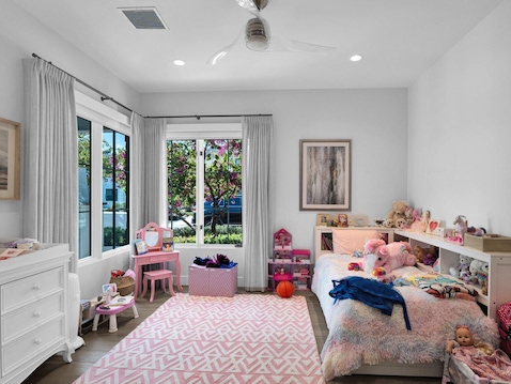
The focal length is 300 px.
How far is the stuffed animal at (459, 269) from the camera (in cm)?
275.8
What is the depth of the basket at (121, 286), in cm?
347.1
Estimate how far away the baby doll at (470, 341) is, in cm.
210.5
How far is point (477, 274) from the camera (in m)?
2.56
